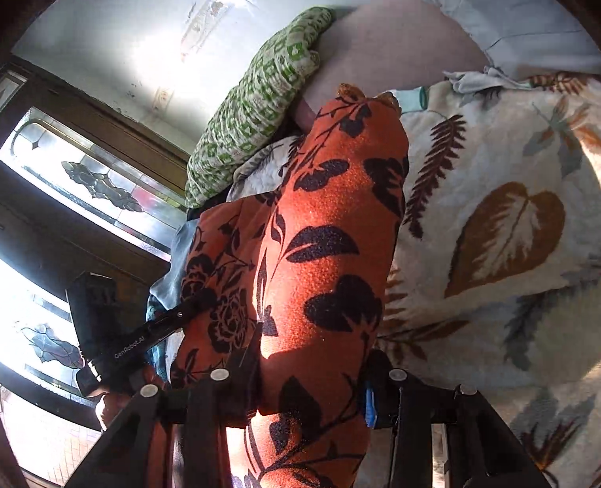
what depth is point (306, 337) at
About 3.1in.
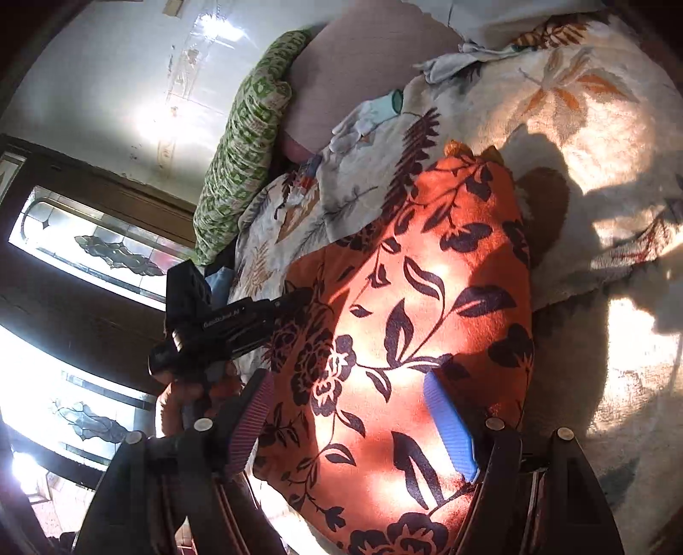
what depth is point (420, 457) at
About 4.3in.
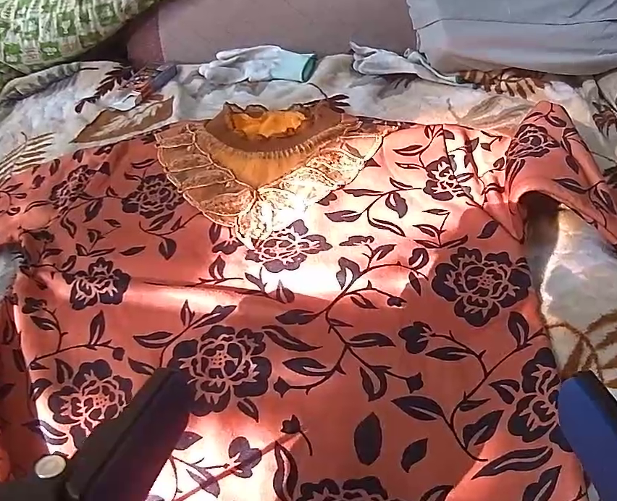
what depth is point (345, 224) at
About 15.9in.
